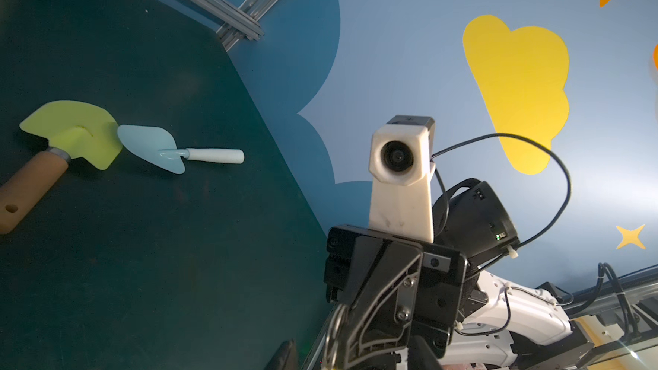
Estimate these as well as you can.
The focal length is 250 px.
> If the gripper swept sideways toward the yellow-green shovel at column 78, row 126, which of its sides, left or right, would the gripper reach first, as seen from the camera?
right
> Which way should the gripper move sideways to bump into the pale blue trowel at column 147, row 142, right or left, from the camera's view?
left
